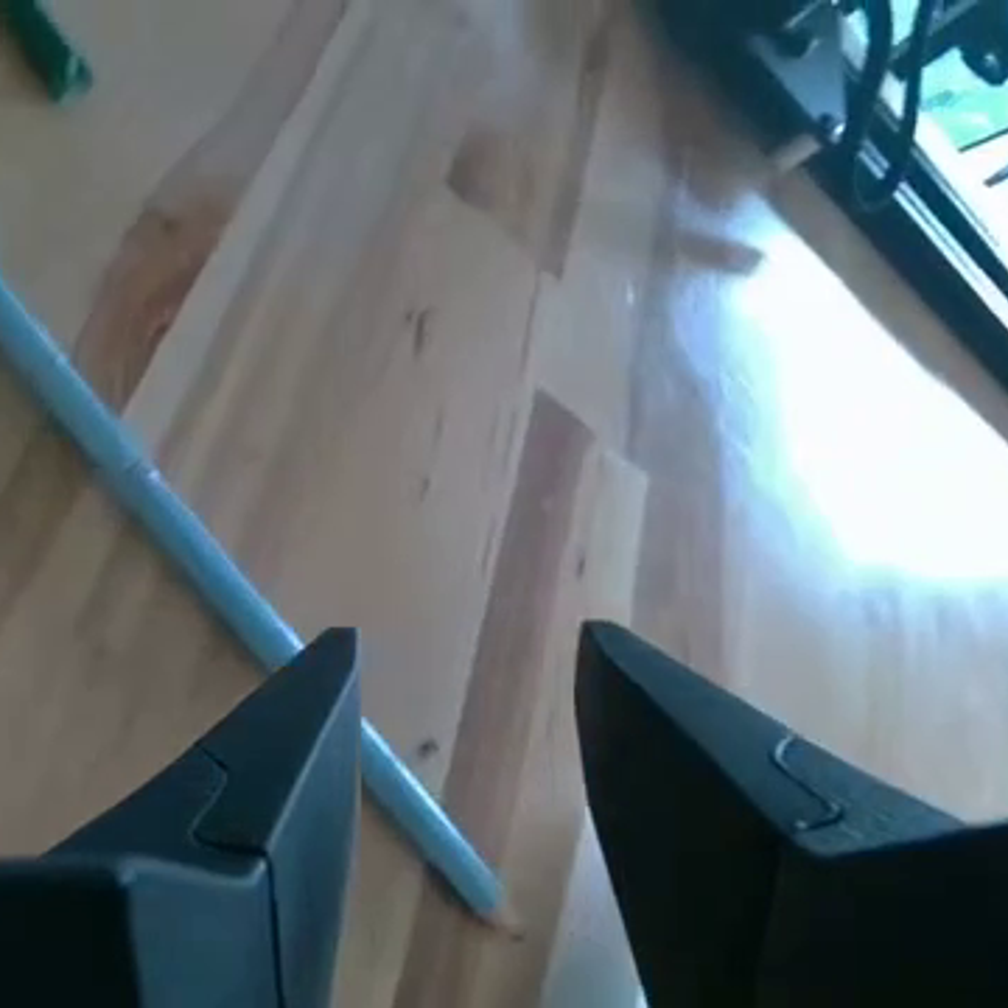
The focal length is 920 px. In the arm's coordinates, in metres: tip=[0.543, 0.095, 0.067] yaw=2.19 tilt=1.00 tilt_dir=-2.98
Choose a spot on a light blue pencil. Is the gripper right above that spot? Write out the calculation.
Light blue pencil: pixel (107, 449)
Where the gripper would land: (233, 755)
Error right in the picture ≈ -0.029 m
Error up in the picture ≈ 0.047 m
Picture right, in the arm's axes = (cos(yaw), sin(yaw)) = (cos(2.19), sin(2.19)) = (-0.580, 0.814)
Picture up, in the arm's axes = (-sin(yaw), cos(yaw)) = (-0.814, -0.580)
Move = error right × picture right + error up × picture up = -0.029 × (-0.580, 0.814) + 0.047 × (-0.814, -0.580) = (-0.021, -0.051) m
Goal = tip + move = (0.543, 0.095) + (-0.021, -0.051) = (0.522, 0.044) m
Length of the move = √((-0.021)² + (-0.051)²) = 0.055 m
Lined up (within 0.02 m)? 0.055 ≥ 0.02, so no
